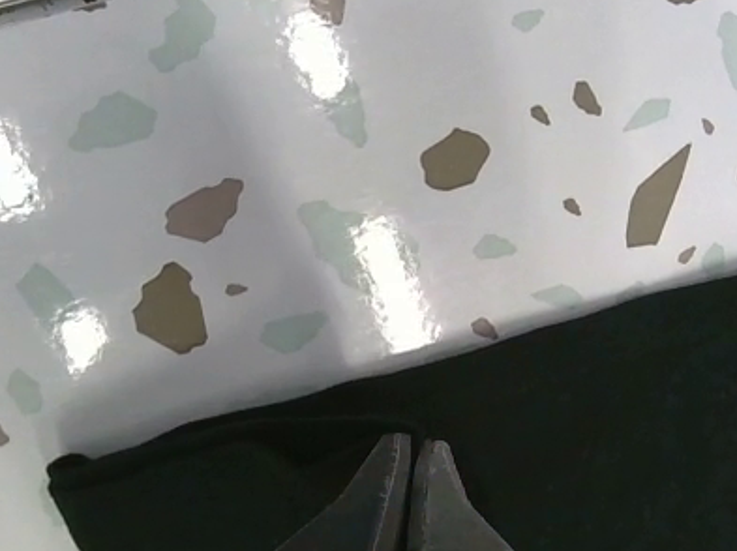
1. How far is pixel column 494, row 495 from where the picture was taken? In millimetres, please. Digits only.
213
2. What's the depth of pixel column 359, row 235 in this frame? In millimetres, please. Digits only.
192
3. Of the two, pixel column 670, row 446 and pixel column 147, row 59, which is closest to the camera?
pixel column 147, row 59
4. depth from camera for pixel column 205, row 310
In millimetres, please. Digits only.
190
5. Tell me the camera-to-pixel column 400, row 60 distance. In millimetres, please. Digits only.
185
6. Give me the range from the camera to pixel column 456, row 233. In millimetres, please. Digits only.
196
